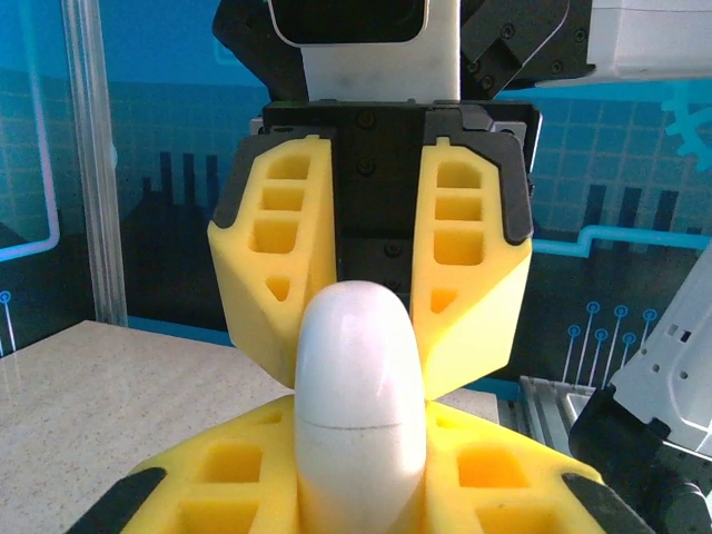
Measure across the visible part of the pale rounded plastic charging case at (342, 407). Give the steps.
Real size ≈ 1.9 cm
Endpoints: (295, 407), (424, 407)
Apparent size = 424 - 295 = 129 px
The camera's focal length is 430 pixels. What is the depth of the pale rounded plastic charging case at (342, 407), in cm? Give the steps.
Depth = focal length · real size / apparent size = 430 · 1.9 / 129 = 6.3 cm
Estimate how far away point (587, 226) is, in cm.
58.5
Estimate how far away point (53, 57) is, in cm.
65.3
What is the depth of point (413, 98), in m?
0.147
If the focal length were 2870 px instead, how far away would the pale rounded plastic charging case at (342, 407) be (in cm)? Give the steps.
Depth = focal length · real size / apparent size = 2870 · 1.9 / 129 = 42.3 cm
